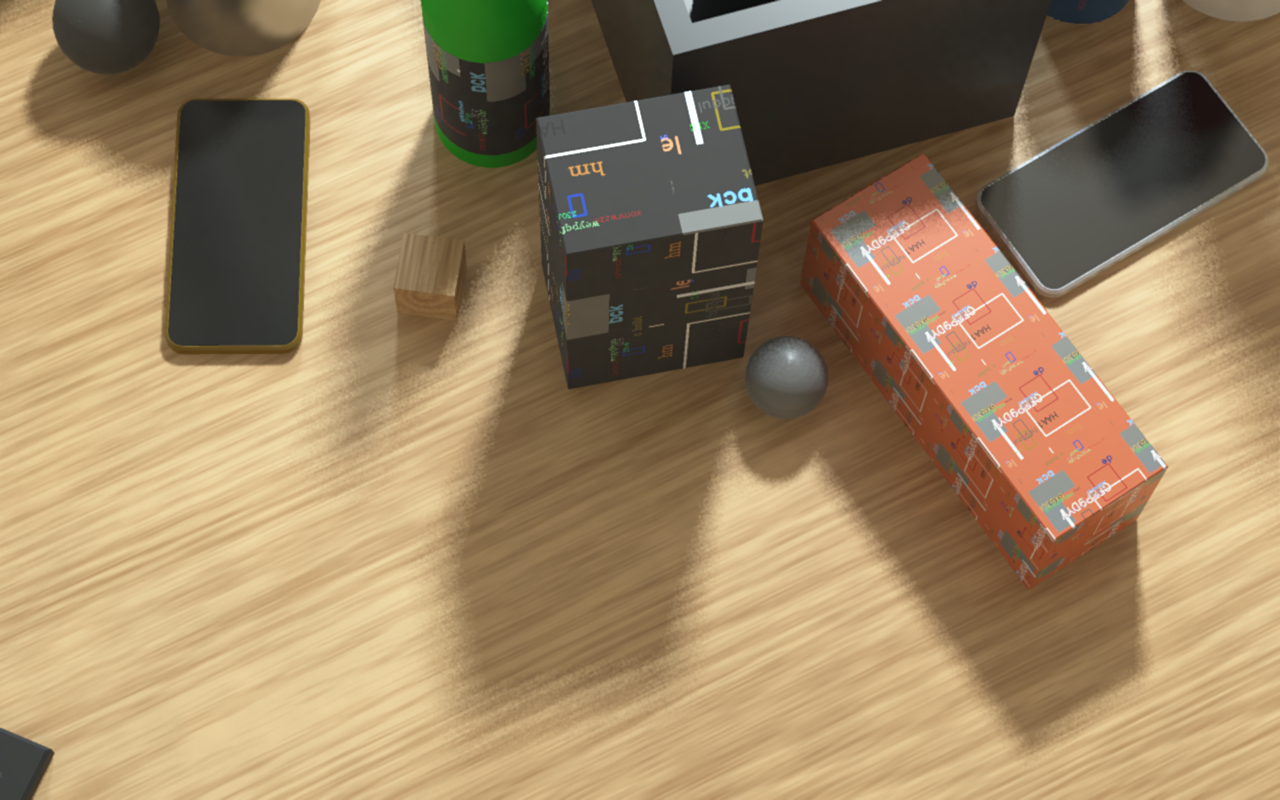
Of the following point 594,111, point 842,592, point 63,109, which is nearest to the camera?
point 594,111

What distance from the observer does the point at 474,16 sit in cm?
128.1

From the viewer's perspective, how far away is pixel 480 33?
128.8 cm

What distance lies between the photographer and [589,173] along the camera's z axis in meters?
1.232

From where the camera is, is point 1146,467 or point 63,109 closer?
point 1146,467

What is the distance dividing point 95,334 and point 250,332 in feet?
0.270

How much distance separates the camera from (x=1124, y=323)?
4.563 ft

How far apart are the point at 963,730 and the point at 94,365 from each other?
484 mm

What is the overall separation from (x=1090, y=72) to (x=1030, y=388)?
9.44 inches

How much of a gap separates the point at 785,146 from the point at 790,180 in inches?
1.53

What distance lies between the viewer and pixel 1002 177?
141.2 cm

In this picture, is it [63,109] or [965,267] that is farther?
[63,109]

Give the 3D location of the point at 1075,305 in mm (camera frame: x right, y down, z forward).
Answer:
(230, -50, 1394)

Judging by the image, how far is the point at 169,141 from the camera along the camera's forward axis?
1420 millimetres

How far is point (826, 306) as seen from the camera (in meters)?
1.376

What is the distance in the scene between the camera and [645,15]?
4.258 feet

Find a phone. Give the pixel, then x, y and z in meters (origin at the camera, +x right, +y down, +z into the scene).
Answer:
(238, 226), at (-0.212, -0.092, 1.393)

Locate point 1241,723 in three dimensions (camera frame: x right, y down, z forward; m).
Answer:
(0.299, 0.161, 1.312)
